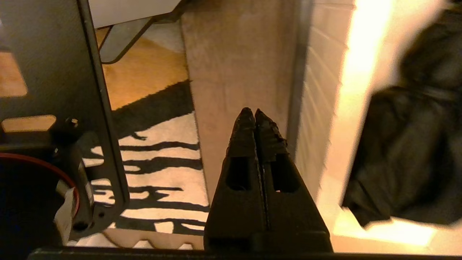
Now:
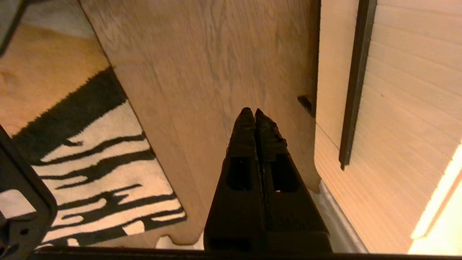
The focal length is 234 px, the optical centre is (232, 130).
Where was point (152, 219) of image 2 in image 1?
[182, 224]
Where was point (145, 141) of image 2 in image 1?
[198, 151]
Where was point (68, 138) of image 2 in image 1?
[136, 132]
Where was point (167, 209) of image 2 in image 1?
[198, 219]
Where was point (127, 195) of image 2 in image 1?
[167, 195]
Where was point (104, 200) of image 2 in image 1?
[146, 193]
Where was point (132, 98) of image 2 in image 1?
[198, 110]
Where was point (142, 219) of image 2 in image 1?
[174, 222]
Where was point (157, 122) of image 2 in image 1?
[213, 137]
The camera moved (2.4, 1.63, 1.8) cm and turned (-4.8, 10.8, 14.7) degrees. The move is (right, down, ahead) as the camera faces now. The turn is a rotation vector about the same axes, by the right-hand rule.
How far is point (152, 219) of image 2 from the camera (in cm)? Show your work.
Match in image 1: (182, 224)
Lens distortion: small
Without the rotation = (182, 224) rotated by (4.8, -10.8, -14.7) degrees = (161, 221)
Shift in x = 161 − 152 = 9 px, too small to triangulate
Estimated depth ≈ 81.1 cm
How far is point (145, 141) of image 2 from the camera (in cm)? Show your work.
Match in image 1: (198, 151)
Lens distortion: small
Without the rotation = (198, 151) rotated by (4.8, -10.8, -14.7) degrees = (156, 146)
Shift in x = 156 − 145 = 11 px
Pixels from centre = 156 − 232 = -76 px
Depth = (focal length × move right − pixels from centre × move ahead) ÷ shift = (234 × 2.4 − (-76) × 1.8) ÷ 11 = (561.6 − (-136.8)) ÷ 11 = 698.4 ÷ 11 = 63.5 cm
